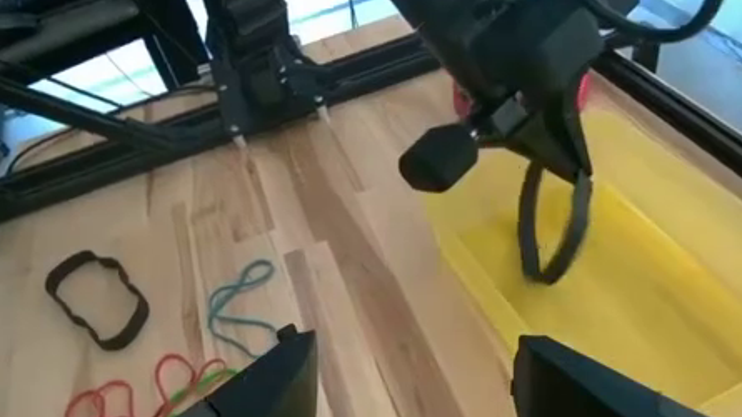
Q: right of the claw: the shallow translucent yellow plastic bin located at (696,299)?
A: yes
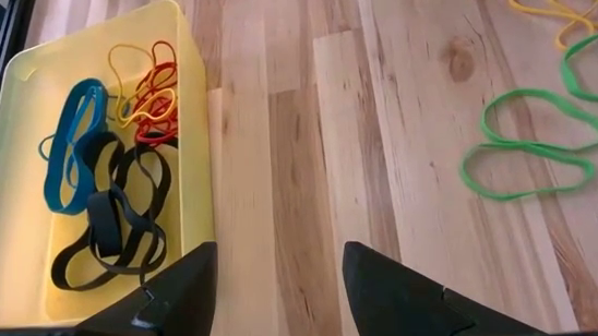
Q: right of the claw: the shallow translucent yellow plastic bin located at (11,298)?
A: no
